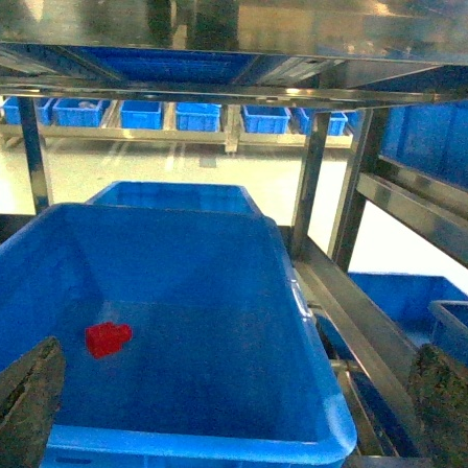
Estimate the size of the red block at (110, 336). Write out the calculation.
Real span ≈ 6.6 cm
Opposite edges: (85, 345), (132, 330)
Span in pixels = √((132 − 85)² + (345 − 330)²) = 49 px
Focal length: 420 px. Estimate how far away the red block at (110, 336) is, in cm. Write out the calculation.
Distance = focal length × real span / span in pixels = 420 × 6.6 / 49 = 56.6 cm
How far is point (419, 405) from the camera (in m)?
0.099
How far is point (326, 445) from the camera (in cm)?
22.9
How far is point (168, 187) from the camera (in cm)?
106.9
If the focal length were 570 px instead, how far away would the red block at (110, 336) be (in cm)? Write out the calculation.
Distance = focal length × real span / span in pixels = 570 × 6.6 / 49 = 76.8 cm
